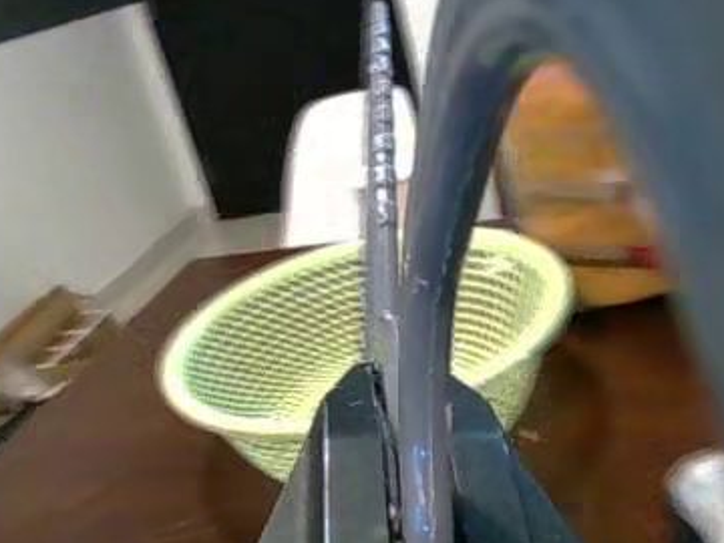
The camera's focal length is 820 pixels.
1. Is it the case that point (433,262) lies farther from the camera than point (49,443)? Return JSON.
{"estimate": false}
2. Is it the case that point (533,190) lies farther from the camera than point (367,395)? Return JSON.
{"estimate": true}
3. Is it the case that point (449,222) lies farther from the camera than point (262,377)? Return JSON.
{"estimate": false}
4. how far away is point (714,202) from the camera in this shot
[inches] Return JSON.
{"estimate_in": 2.4}
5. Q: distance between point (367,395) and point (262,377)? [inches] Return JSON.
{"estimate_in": 23.3}
